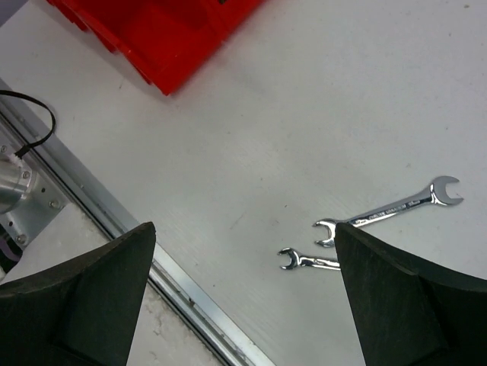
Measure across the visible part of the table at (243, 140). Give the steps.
True span ≈ 39.7 cm
Endpoints: (243, 26), (243, 330)
Span in pixels = 330 − 26 = 304 px
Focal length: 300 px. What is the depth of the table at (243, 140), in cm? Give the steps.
Distance = focal length × true span / span in pixels = 300 × 39.7 / 304 = 39.2 cm
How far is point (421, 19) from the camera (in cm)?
38.9
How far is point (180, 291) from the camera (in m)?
0.348
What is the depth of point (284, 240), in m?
0.344
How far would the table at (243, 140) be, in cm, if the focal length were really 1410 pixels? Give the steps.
Distance = focal length × true span / span in pixels = 1410 × 39.7 / 304 = 184.1 cm
